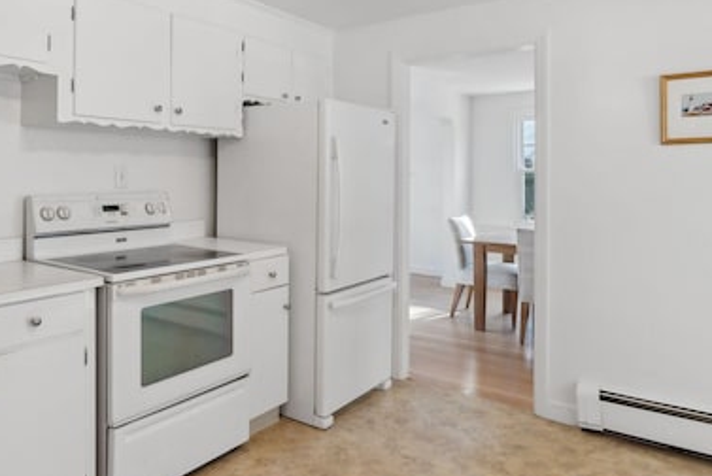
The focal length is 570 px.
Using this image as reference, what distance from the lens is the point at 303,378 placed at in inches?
122

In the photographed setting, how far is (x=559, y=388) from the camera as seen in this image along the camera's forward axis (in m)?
3.32

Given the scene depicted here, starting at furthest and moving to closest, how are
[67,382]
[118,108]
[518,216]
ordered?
[518,216], [118,108], [67,382]

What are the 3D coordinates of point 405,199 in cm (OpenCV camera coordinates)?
(30, -26, 371)

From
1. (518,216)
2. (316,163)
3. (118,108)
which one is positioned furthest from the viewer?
(518,216)

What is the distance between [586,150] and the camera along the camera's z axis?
10.3 ft

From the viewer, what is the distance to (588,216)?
316 cm

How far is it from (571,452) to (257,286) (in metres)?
1.69

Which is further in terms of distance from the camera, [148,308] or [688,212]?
[688,212]

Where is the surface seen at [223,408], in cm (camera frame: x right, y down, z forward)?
(-61, 76, 258)

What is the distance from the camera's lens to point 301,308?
3.08 metres

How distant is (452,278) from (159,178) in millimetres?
4638

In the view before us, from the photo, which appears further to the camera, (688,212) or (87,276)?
(688,212)

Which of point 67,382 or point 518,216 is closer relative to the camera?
point 67,382

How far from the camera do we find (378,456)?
9.22 ft

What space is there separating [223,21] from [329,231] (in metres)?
1.29

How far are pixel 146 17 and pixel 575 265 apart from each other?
2531mm

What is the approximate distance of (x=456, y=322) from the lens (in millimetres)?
5382

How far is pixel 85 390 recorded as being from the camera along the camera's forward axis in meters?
2.00

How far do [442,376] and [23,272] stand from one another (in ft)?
8.96

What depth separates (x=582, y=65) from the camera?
3.09 meters

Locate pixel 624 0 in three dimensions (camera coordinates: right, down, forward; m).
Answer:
(1.33, -1.21, 2.96)

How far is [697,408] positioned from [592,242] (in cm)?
87
